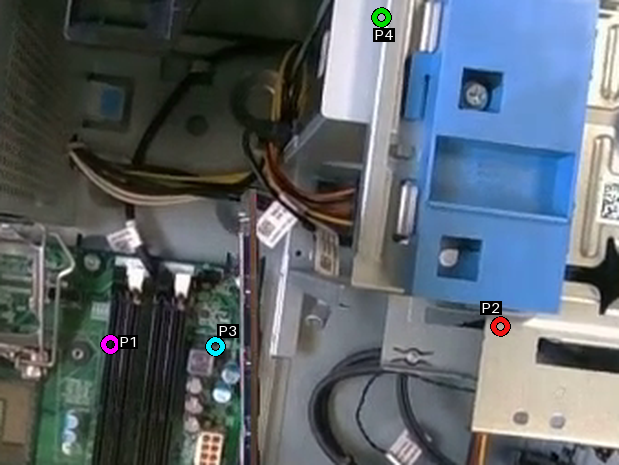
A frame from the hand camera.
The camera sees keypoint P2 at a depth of 203mm.
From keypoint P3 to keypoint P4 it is 185mm.
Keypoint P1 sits 322mm from the camera.
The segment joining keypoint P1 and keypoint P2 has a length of 187mm.
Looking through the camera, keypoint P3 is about 335mm away.
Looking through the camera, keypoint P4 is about 201mm away.
